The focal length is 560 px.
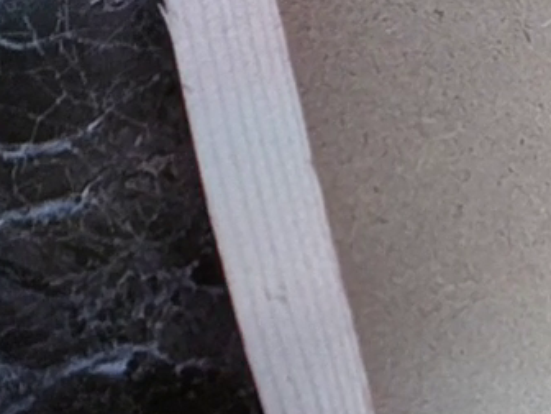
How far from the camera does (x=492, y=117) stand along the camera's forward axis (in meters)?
0.09

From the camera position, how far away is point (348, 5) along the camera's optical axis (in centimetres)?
9.2

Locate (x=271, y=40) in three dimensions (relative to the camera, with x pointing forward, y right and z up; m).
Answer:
(0.090, -0.001, 0.027)

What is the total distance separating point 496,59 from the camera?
0.09m

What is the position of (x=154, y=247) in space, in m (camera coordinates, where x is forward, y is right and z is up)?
(0.093, -0.020, -0.006)

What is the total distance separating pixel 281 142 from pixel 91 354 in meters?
0.05

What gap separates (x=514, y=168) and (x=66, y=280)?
3.12 inches

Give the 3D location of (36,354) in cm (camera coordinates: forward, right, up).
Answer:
(8.9, -4.2, -2.4)

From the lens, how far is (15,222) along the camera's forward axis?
0.295 feet

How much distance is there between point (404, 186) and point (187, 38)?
0.04m

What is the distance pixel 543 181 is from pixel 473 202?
1.5 centimetres

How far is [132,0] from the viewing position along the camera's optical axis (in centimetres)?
9.4

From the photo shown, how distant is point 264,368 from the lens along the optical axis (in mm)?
82

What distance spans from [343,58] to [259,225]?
3.1cm

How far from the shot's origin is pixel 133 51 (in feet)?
0.31

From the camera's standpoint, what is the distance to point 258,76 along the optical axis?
0.09 m

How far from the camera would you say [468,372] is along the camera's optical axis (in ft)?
0.29

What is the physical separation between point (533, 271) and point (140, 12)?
0.08 meters
